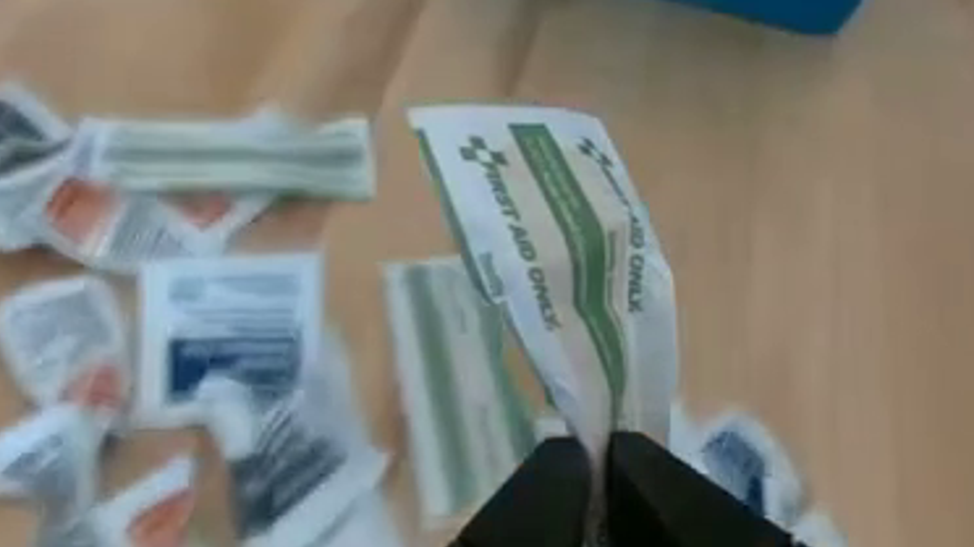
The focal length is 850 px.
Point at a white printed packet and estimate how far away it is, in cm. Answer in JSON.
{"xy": [58, 320], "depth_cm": 24.2}
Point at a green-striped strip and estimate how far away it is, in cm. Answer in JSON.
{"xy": [587, 307], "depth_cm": 11.1}
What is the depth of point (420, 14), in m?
0.346
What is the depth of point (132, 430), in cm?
22.8
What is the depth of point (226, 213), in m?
0.274
